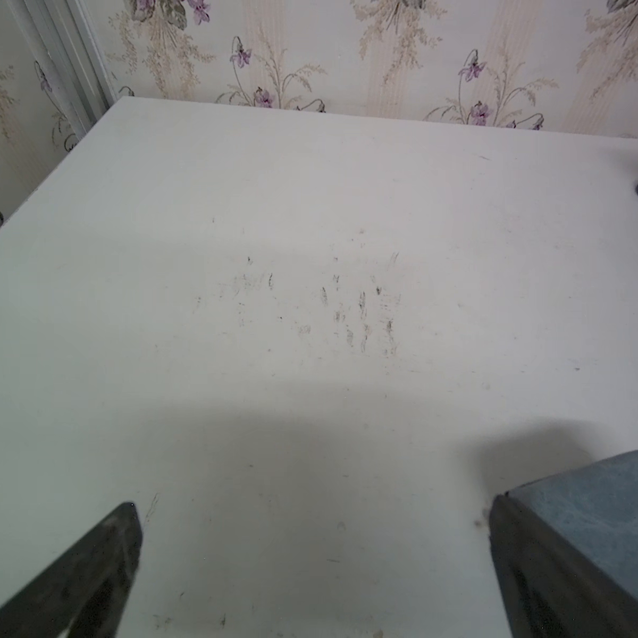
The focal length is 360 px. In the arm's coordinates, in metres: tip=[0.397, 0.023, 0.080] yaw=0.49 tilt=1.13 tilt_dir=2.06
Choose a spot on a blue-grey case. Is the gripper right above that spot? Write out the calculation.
Blue-grey case: pixel (634, 524)
Where the gripper would land: (323, 554)
Error right in the image: about 0.117 m
Error up in the image: about 0.005 m
Image right, in the arm's axes = (cos(yaw), sin(yaw)) = (cos(0.49), sin(0.49)) = (0.882, 0.471)
Image up, in the arm's axes = (-sin(yaw), cos(yaw)) = (-0.471, 0.882)
Move = error right * image right + error up * image up = 0.117 * (0.882, 0.471) + 0.005 * (-0.471, 0.882) = (0.101, 0.060) m
Target = tip + move = (0.397, 0.023) + (0.101, 0.060) = (0.498, 0.083) m
Distance to move = sqrt(0.101^2 + 0.060^2) = 0.117 m
Lined up (within 0.02 m)? 0.117 >= 0.02, so no
